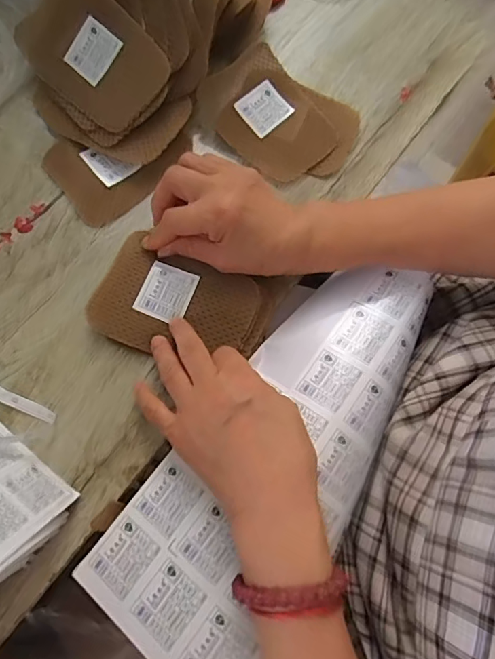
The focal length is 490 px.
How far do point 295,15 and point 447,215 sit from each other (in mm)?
299

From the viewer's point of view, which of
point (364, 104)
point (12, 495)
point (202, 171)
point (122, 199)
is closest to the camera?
point (12, 495)

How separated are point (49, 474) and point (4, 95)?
1.149ft

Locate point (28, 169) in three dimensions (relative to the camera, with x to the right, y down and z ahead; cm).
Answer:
(-20.2, -14.8, 42.8)

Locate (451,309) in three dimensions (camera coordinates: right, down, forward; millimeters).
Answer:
(180, -20, 451)

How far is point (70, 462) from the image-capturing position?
1.232ft

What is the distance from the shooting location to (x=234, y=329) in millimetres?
391

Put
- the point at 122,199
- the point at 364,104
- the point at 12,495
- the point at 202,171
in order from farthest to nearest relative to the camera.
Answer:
the point at 364,104 → the point at 122,199 → the point at 202,171 → the point at 12,495

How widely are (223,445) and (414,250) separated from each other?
0.672 feet

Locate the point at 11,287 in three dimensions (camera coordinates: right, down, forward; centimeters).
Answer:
(-20.1, -3.6, 40.4)

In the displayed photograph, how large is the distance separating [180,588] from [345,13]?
21.61 inches

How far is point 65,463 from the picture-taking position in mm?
375

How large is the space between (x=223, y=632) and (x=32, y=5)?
0.528 meters

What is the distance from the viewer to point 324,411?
365mm

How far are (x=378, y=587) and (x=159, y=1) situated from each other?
1.564ft

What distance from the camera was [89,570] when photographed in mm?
338

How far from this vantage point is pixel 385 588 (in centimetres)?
34.3

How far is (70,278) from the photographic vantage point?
1.339 feet

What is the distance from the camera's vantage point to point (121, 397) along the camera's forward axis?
0.387m

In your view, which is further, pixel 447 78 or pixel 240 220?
pixel 447 78

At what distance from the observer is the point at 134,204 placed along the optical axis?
423mm

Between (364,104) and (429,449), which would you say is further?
(364,104)

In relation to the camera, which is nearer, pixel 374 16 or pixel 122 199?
pixel 122 199
